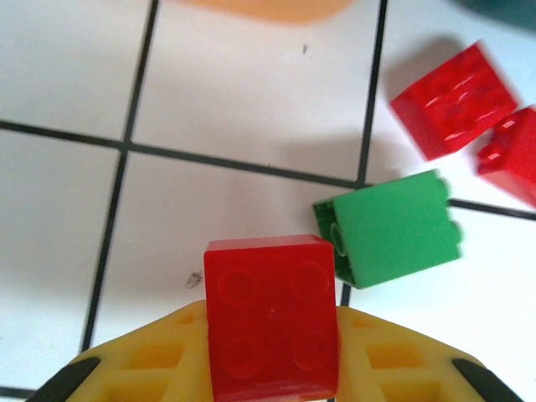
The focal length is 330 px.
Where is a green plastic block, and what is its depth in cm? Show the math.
Position in the image: (389, 226)
Endpoints: (376, 185), (404, 276)
Size in pixels = sqrt((404 - 376)^2 + (276 - 185)^2) = 95 px
Actual size: about 3.1 cm
Depth = focal length * actual size / size in pixels = 330 * 3.1 / 95 = 10.8 cm
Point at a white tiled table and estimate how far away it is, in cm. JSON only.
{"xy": [209, 109], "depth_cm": 13.9}
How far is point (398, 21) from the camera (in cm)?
15.0
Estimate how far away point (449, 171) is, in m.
0.147
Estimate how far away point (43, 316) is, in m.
0.127
